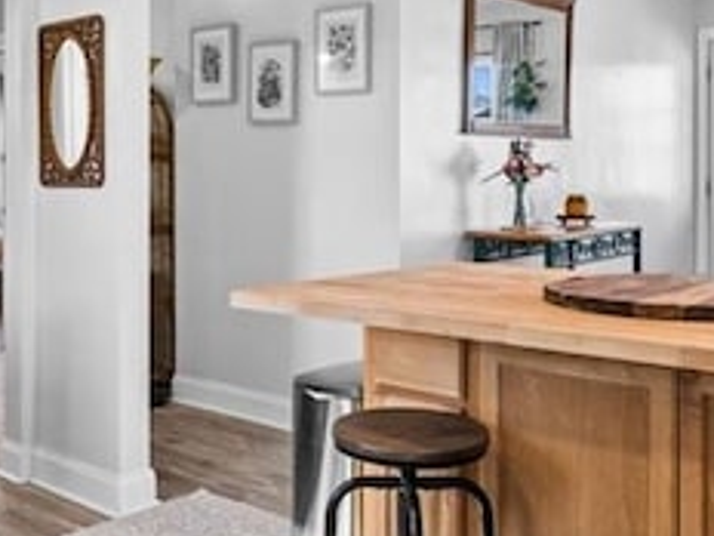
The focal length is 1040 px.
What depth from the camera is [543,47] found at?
221 inches

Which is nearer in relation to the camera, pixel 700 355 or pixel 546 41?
pixel 700 355

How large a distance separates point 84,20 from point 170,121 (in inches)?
64.2

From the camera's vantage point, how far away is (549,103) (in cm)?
565

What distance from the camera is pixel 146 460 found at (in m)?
3.85

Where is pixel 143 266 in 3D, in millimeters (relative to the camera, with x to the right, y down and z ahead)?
(-778, -9, 3766)

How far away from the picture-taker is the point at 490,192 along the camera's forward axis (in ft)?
17.0

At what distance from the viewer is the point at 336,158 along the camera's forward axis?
4.78 metres

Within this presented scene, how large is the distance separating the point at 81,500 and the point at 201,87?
232 cm

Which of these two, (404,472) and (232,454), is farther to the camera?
(232,454)

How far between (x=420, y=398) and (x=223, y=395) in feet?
9.66

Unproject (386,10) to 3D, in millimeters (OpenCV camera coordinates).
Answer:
(127, -1141, 4570)

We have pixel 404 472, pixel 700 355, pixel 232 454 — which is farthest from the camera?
pixel 232 454

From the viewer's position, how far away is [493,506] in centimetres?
235

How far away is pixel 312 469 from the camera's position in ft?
9.29

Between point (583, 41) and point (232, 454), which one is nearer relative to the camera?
point (232, 454)

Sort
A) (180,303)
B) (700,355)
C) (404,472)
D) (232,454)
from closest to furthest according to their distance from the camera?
(700,355) → (404,472) → (232,454) → (180,303)

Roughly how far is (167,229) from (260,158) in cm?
67

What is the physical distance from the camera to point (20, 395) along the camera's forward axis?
414 cm

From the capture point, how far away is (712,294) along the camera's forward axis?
88.4 inches

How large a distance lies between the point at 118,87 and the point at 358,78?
1299 mm

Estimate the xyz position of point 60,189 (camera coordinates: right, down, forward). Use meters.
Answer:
(-1.13, -0.30, 3.93)

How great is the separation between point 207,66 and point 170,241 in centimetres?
93
